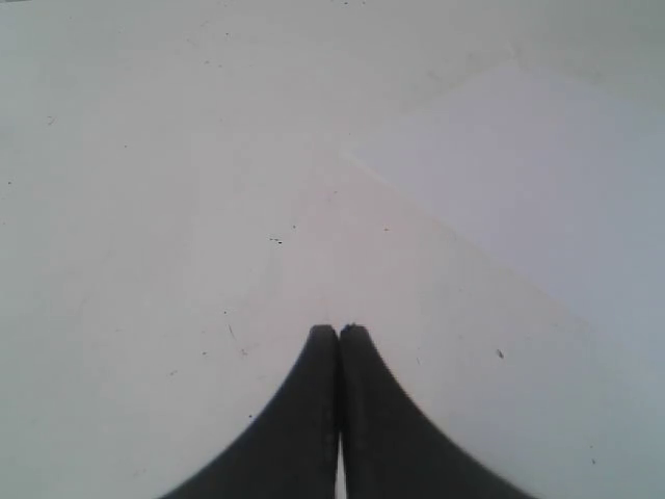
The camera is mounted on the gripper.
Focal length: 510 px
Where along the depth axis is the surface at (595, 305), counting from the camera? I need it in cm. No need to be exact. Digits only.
28

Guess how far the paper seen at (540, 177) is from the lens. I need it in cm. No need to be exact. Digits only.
36

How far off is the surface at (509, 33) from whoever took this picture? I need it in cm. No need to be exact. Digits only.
52

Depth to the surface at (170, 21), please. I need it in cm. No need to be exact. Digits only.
58

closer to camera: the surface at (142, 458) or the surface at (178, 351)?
surface at (142, 458)

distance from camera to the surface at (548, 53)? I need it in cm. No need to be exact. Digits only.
49

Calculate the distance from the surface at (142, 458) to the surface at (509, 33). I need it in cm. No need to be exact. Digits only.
49

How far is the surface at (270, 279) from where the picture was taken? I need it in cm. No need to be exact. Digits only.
30

